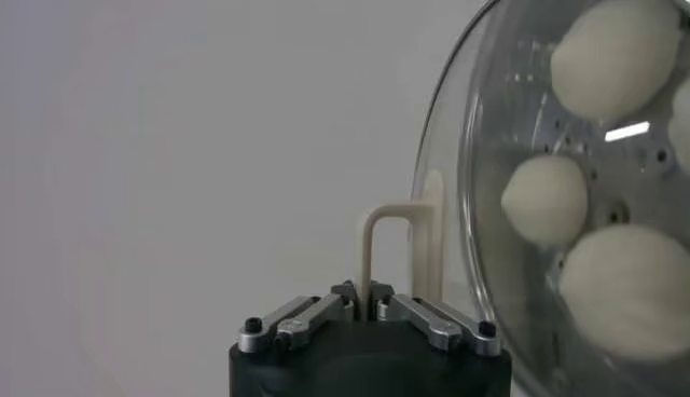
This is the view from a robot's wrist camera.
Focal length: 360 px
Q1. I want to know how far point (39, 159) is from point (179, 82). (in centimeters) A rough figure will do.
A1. 23

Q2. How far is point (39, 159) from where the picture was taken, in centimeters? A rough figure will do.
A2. 52

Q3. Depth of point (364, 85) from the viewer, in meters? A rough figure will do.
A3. 0.55

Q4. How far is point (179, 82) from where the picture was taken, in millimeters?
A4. 540

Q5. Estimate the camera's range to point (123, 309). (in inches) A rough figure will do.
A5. 20

